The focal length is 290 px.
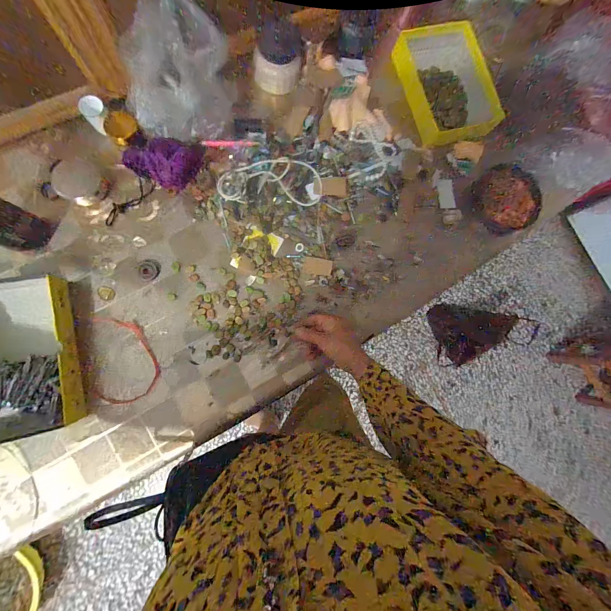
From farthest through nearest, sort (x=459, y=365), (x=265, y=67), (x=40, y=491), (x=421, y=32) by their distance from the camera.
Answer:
1. (x=459, y=365)
2. (x=421, y=32)
3. (x=265, y=67)
4. (x=40, y=491)

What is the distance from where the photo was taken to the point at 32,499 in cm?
43.2

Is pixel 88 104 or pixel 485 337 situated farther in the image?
pixel 485 337

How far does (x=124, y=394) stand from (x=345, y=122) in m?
0.609

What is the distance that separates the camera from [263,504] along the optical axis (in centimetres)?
25.9

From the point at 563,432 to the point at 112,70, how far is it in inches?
80.84

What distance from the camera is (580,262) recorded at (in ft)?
4.711

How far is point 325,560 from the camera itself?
0.196m

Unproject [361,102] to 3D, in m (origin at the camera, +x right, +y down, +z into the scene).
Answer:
(0.105, -0.379, 0.540)

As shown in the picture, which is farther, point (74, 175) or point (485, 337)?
point (485, 337)

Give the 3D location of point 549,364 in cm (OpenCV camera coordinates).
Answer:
(118.9, 28.5, 140.7)

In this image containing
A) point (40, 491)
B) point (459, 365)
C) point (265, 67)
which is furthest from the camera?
point (459, 365)

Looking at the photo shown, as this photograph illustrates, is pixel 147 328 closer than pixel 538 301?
Yes

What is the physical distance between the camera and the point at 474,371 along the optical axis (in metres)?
1.335

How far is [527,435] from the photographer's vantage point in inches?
53.12

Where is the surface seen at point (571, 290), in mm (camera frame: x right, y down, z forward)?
(1301, -74, 1412)

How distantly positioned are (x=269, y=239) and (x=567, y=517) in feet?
1.595

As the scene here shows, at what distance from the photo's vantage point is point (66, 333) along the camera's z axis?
1.395 ft

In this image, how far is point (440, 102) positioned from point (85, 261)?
0.756m

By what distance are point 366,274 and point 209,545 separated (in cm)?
44.8

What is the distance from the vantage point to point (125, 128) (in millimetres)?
481

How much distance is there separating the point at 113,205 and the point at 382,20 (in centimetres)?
62.3

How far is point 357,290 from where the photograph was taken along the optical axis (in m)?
0.544
